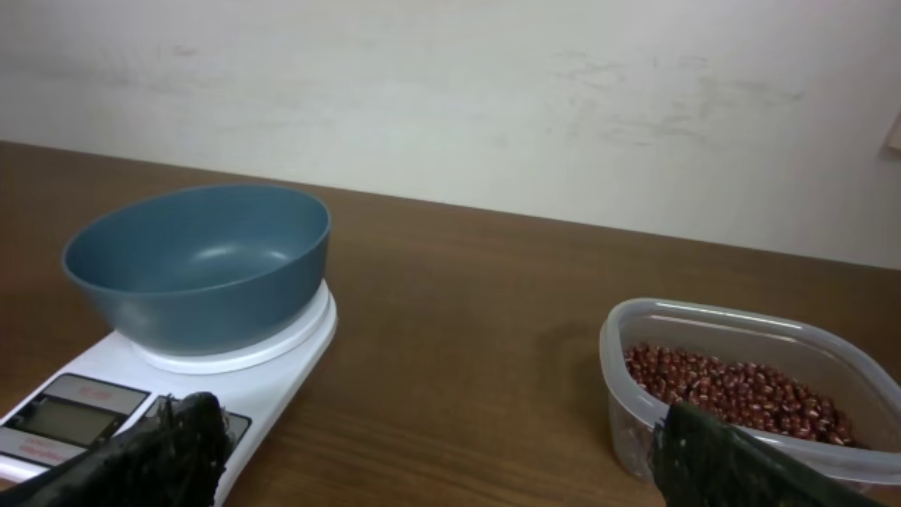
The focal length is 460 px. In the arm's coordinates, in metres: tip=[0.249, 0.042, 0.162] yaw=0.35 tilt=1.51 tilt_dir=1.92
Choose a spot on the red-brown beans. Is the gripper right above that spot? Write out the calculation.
Red-brown beans: at (732, 392)
Spot straight below the gripper: below the image
Offset right in the image: about 0.192 m
Offset up in the image: about 0.151 m
Image right, in the arm's axes = (cos(yaw), sin(yaw)) = (cos(0.35), sin(0.35)) = (0.939, 0.343)
Image up, in the arm's axes = (-sin(yaw), cos(yaw)) = (-0.343, 0.939)
Move = offset right * image right + offset up * image up = 0.192 * (0.939, 0.343) + 0.151 * (-0.343, 0.939) = (0.128, 0.208) m
Goal = tip + move = (0.249, 0.042) + (0.128, 0.208) = (0.377, 0.250) m
Length of the move = sqrt(0.128^2 + 0.208^2) = 0.244 m
Lined up (within 0.02 m)? 0.244 >= 0.02, so no
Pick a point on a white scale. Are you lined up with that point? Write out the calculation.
White scale: at (99, 402)
Spot straight below the gripper: below the image
Offset right in the image: about -0.213 m
Offset up in the image: about 0.139 m
Image right, in the arm's axes = (cos(yaw), sin(yaw)) = (cos(0.35), sin(0.35)) = (0.939, 0.343)
Image up, in the arm's axes = (-sin(yaw), cos(yaw)) = (-0.343, 0.939)
Move = offset right * image right + offset up * image up = -0.213 * (0.939, 0.343) + 0.139 * (-0.343, 0.939) = (-0.248, 0.057) m
Goal = tip + move = (0.249, 0.042) + (-0.248, 0.057) = (0.001, 0.099) m
Length of the move = sqrt((-0.248)^2 + 0.057^2) = 0.254 m
Lined up (within 0.02 m)? 0.254 >= 0.02, so no
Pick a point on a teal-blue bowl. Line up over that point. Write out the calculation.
Teal-blue bowl: at (199, 268)
Spot straight below the gripper: below the image
Offset right in the image: about -0.205 m
Offset up in the image: about 0.264 m
Image right, in the arm's axes = (cos(yaw), sin(yaw)) = (cos(0.35), sin(0.35)) = (0.939, 0.343)
Image up, in the arm's axes = (-sin(yaw), cos(yaw)) = (-0.343, 0.939)
Move = offset right * image right + offset up * image up = -0.205 * (0.939, 0.343) + 0.264 * (-0.343, 0.939) = (-0.283, 0.178) m
Goal = tip + move = (0.249, 0.042) + (-0.283, 0.178) = (-0.034, 0.220) m
Length of the move = sqrt((-0.283)^2 + 0.178^2) = 0.334 m
Lined up already (within 0.02 m)? 0.334 >= 0.02, so no
